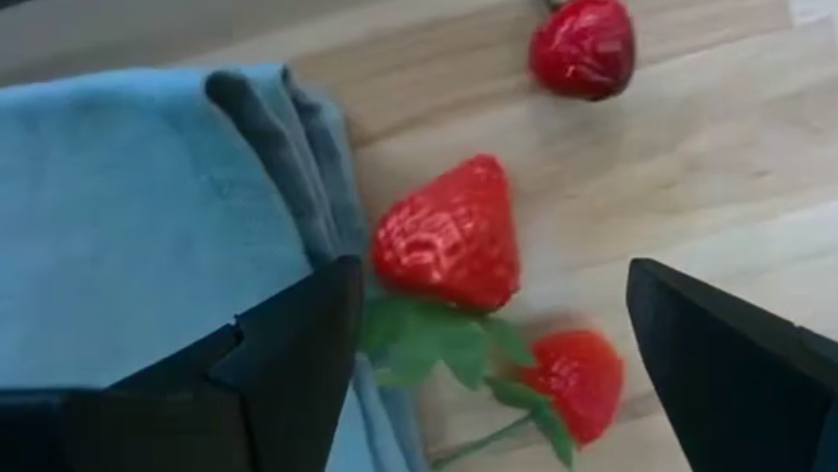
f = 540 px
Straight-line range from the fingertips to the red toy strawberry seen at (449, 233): 1.4 cm.
